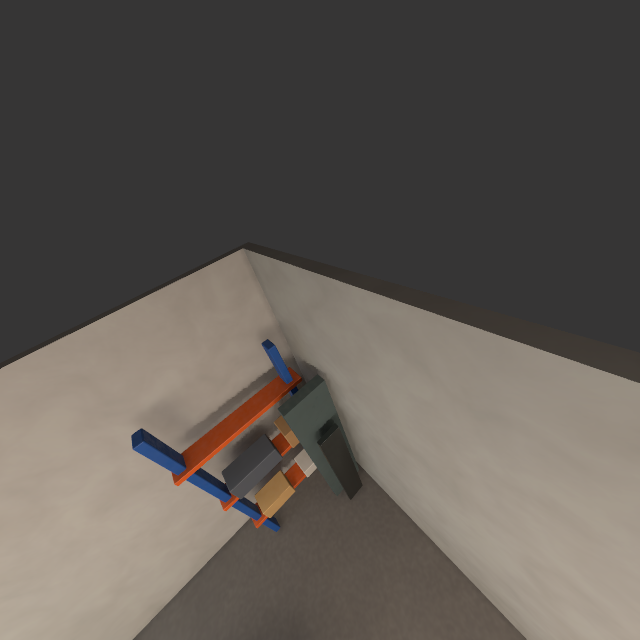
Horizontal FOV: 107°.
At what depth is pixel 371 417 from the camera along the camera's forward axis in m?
1.743

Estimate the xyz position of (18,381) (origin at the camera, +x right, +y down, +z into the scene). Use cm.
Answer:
(-164.2, 33.5, 126.6)

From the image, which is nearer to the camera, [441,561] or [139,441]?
[139,441]

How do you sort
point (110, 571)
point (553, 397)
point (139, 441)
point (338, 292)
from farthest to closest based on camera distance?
1. point (110, 571)
2. point (139, 441)
3. point (338, 292)
4. point (553, 397)

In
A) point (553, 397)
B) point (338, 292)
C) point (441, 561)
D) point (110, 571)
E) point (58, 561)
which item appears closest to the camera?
point (553, 397)

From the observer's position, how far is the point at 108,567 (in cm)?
200.9

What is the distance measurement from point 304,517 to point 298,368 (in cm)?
196.2

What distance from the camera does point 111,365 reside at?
4.950 feet

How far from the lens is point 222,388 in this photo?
2102mm

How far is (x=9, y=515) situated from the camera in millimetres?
1447

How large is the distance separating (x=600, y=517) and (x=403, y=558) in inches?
103.05

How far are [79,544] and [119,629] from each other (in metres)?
1.494

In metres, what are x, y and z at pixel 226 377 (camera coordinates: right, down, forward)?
(-0.840, 0.517, 2.088)

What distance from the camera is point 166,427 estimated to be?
1.895 m

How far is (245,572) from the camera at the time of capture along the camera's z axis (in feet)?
8.789

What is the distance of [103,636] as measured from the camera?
87.98 inches

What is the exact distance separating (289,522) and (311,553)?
41.1cm

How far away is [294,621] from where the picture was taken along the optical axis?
231.7 cm

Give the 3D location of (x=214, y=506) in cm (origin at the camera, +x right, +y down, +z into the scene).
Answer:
(-116.7, 206.4, 257.2)

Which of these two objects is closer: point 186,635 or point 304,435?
point 304,435

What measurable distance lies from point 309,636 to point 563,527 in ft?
9.317

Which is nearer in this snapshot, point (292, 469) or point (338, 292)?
point (338, 292)

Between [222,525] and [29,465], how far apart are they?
2.153 m
